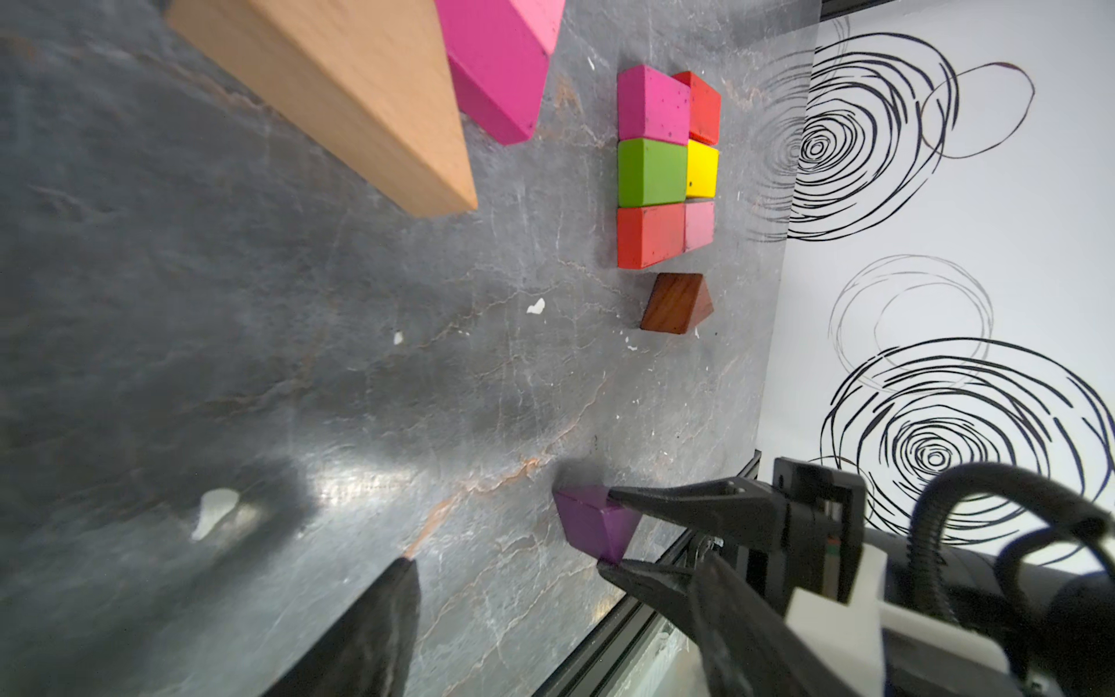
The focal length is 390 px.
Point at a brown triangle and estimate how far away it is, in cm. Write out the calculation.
Position in the image: (679, 306)
Edges: (674, 333), (682, 273)
Size in pixels = √((682 - 674)² + (333 - 273)²) = 61 px
Actual size ≈ 4.0 cm
Depth = focal length × actual size / size in pixels = 390 × 4.0 / 61 = 25.6 cm
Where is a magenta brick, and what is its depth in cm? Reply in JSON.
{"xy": [652, 97], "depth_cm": 19.1}
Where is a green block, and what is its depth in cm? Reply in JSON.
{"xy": [652, 163], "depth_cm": 20.0}
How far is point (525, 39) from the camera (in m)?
0.122
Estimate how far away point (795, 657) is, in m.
0.062
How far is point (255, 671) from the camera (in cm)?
9.7
